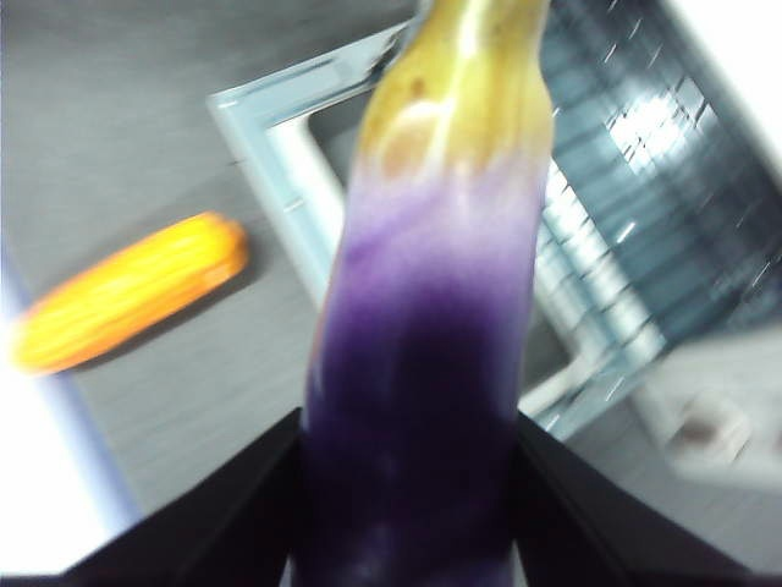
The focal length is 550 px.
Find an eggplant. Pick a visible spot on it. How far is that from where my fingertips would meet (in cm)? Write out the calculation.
Where the fingertips would meet: at (405, 424), depth ≈ 12.3 cm
Eggplant: at (408, 418), depth ≈ 8.9 cm
Ahead = object depth − fingertip depth = 8.9 − 12.3 = -3.4 cm
Right of the fingertips ≈ 0.0 cm
Down from the fingertips ≈ -0.9 cm
Straight-line distance = √(ahead² + right² + down²) = √((-3.4)² + 0.0² + (-0.9)²) = 3.5 cm
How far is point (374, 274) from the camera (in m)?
0.090
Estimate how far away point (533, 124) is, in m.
0.092
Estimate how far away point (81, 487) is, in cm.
31.3
